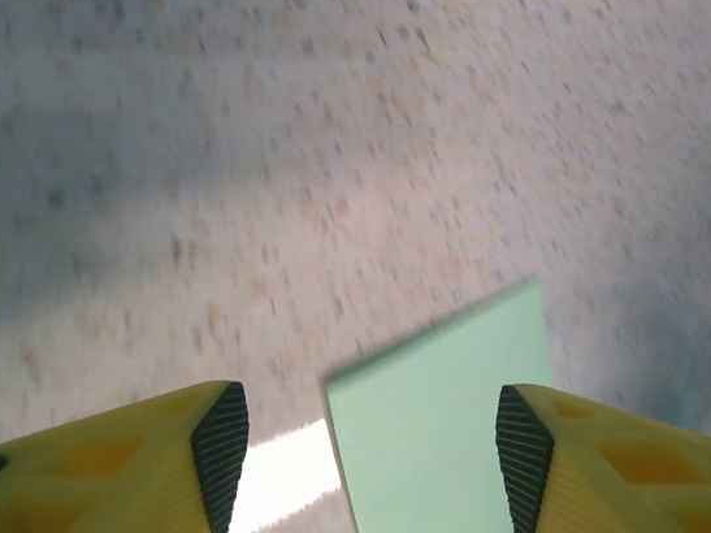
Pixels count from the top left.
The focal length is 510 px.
Compute the left/right, up/down and forward/back components of the move to the mint-green paper sheet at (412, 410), in the hand frame. Roughly is fine.
Answer: right: 0.01 meters, down: 0.06 meters, forward: 0.05 meters
